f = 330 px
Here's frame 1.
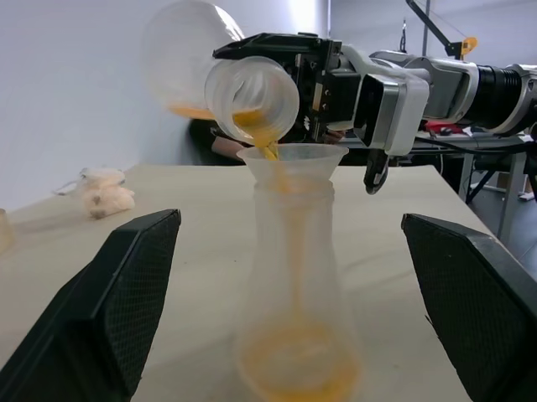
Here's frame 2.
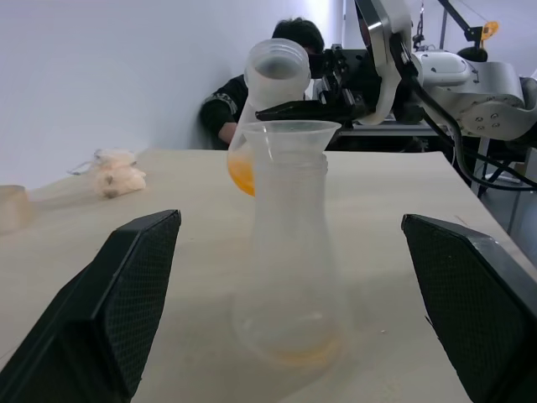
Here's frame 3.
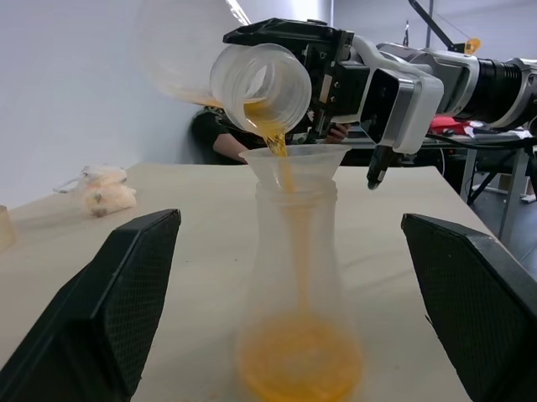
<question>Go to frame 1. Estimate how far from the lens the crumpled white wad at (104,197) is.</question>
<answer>0.557 metres</answer>
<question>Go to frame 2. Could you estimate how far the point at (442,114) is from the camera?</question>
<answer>0.265 metres</answer>
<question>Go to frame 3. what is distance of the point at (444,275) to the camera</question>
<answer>0.079 metres</answer>
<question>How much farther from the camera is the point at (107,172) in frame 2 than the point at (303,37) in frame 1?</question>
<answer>0.358 metres</answer>
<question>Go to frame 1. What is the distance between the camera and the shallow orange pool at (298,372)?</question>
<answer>0.226 metres</answer>
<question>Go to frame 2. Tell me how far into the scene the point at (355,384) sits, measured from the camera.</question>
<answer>0.204 metres</answer>
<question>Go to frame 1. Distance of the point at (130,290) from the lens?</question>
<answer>0.066 metres</answer>
